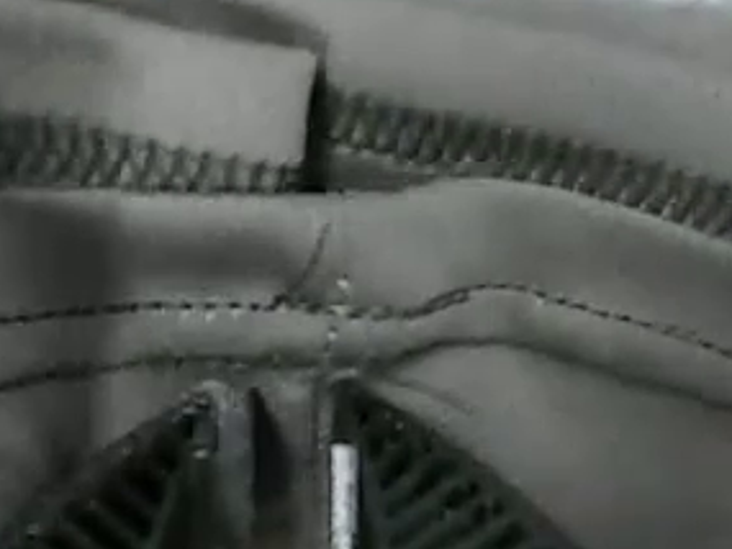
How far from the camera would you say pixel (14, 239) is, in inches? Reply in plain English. Somewhere near 5.0 in.
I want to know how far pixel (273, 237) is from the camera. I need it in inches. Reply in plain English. Somewhere near 5.3 in.
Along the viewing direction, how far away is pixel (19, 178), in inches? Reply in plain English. Estimated at 5.2 in.
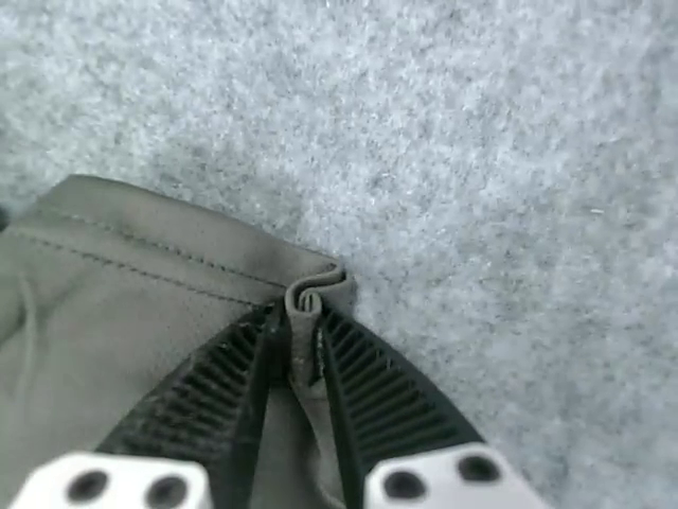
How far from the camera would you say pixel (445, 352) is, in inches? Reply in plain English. Somewhere near 5.9 in.
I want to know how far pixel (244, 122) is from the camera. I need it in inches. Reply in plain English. Somewhere near 5.6 in.
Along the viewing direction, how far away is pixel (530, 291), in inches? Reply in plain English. Estimated at 5.8 in.
